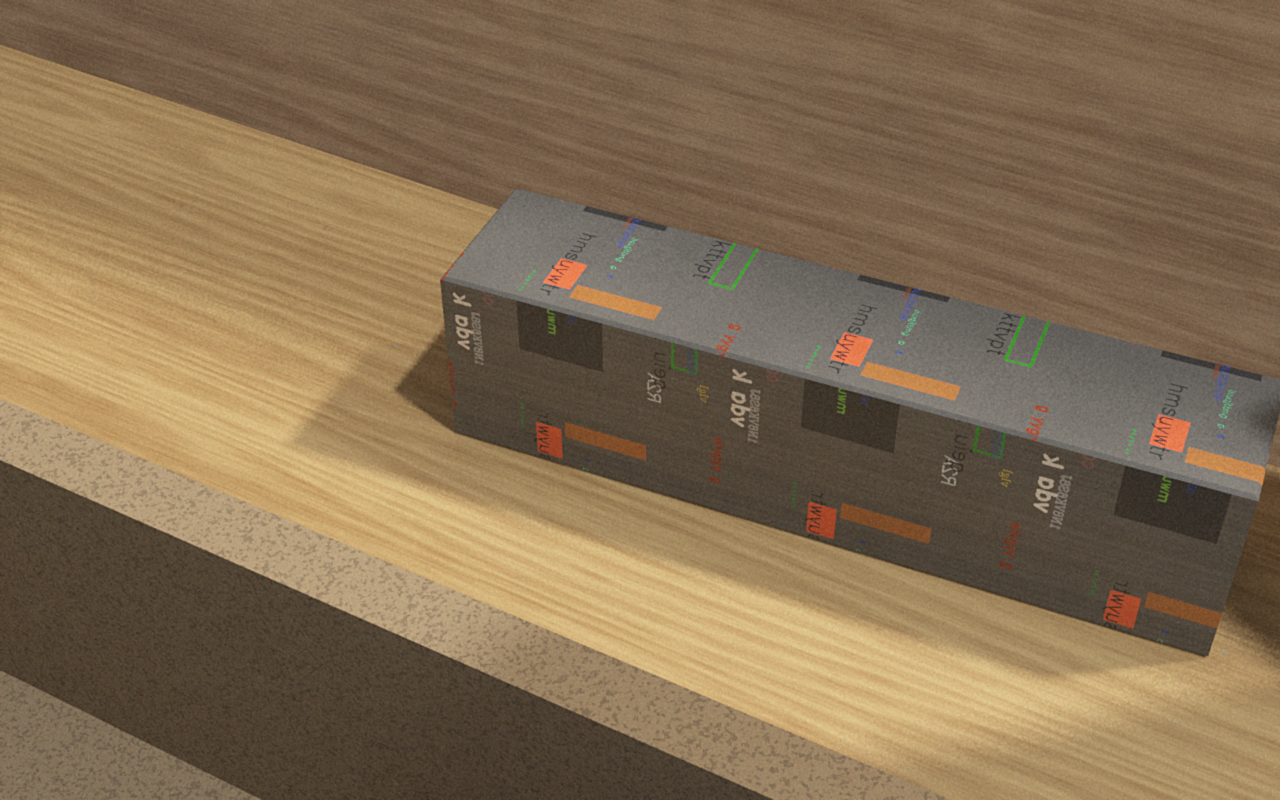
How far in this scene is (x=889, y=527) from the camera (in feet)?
1.288

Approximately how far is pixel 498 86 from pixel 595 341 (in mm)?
242

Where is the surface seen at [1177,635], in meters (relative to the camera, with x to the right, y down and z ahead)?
(0.114, 0.050, 0.378)

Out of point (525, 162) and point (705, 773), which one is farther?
point (525, 162)

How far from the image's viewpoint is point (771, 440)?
39.0 cm

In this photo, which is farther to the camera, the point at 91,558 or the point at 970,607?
the point at 970,607

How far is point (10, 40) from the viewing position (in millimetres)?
732

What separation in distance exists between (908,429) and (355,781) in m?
0.134

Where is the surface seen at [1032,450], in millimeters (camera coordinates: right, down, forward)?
(80, 10, 362)

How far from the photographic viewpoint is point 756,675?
0.376 meters

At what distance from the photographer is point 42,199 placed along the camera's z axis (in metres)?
0.506

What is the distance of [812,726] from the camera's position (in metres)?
0.366

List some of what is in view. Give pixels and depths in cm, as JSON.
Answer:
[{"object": "box", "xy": [864, 413], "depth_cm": 37.4}]

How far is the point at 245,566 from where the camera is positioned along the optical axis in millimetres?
298

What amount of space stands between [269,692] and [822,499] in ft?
0.441

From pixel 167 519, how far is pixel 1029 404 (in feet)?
0.571

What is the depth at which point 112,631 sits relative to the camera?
0.337 metres

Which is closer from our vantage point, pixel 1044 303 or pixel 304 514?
pixel 304 514
